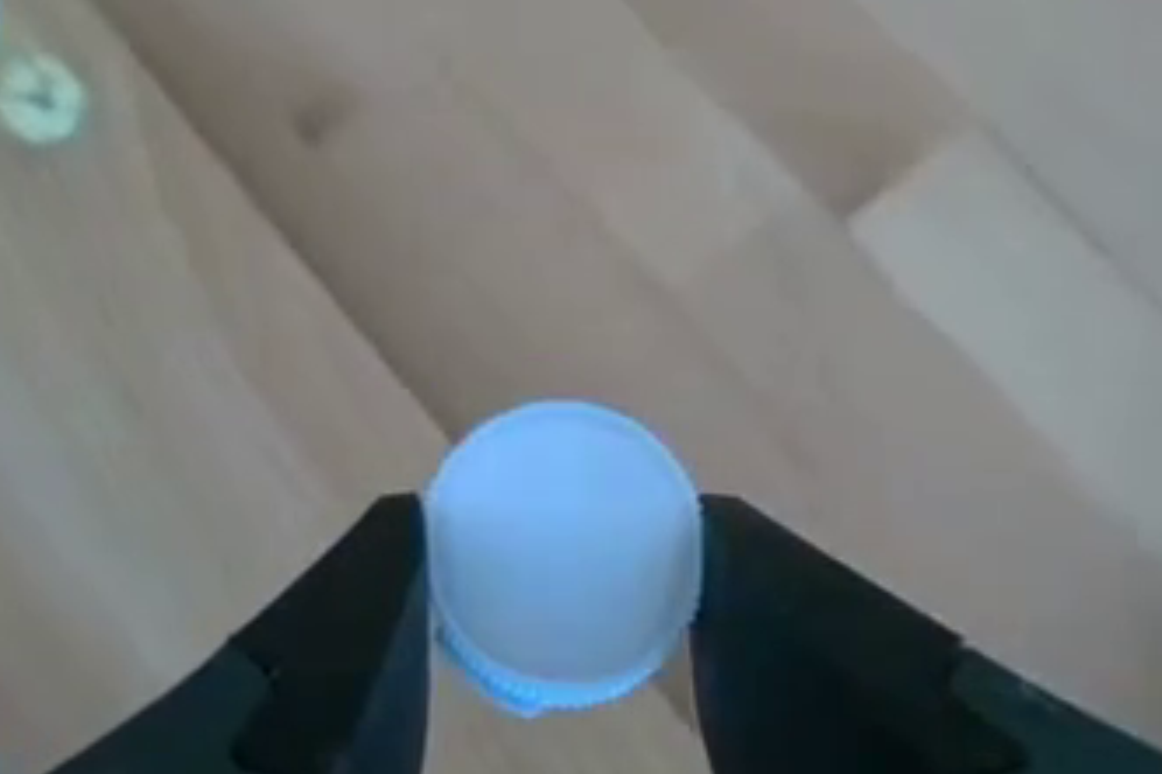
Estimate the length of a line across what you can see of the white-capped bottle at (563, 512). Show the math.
Actual size ≈ 2.7 cm
Endpoints: (563, 401), (563, 709)
Size in the image = 709 - 401 = 308 px
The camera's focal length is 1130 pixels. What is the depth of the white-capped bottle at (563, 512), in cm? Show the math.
Distance from the camera = focal length · actual size / size in the image = 1130 · 2.7 / 308 = 9.9 cm
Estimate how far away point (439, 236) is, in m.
0.312
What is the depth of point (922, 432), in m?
0.285
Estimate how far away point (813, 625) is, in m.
0.077
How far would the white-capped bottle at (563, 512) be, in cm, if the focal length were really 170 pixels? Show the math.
Distance from the camera = focal length · actual size / size in the image = 170 · 2.7 / 308 = 1.5 cm
